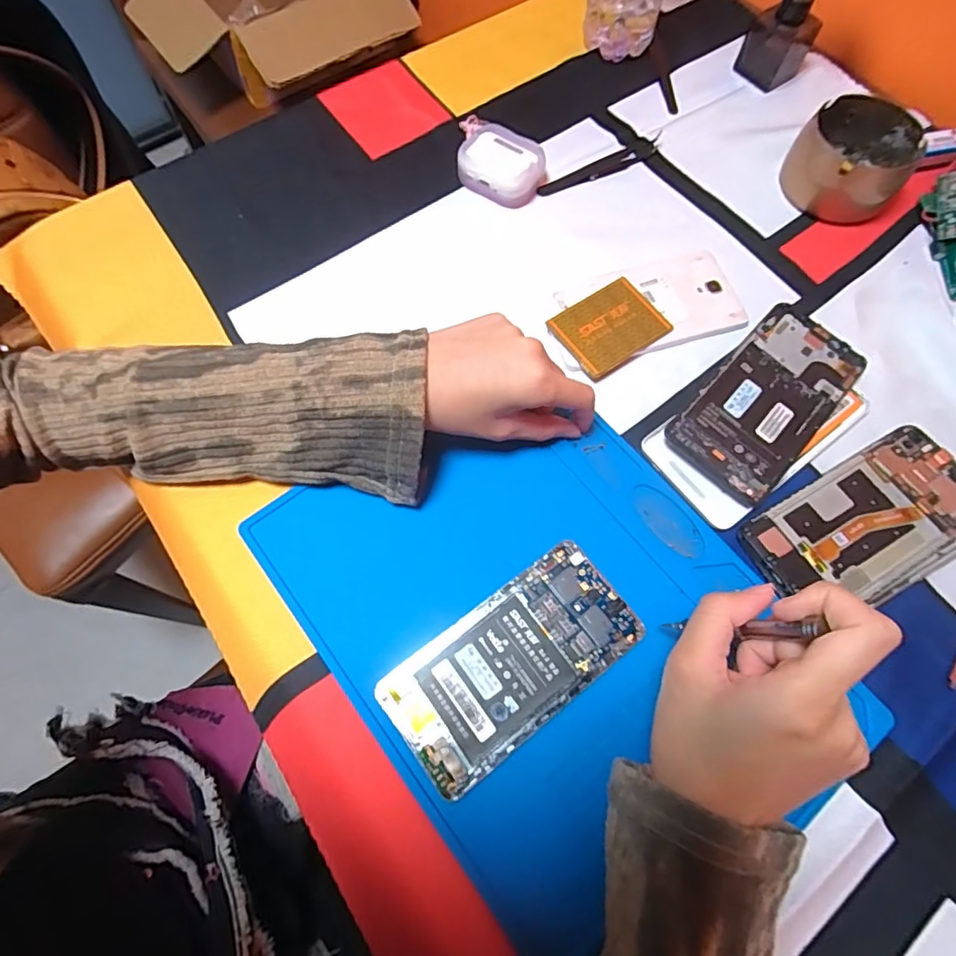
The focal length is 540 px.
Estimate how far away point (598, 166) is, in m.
0.444
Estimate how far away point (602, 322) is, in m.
0.382
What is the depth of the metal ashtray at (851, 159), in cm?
43.7
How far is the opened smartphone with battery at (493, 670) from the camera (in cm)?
30.4
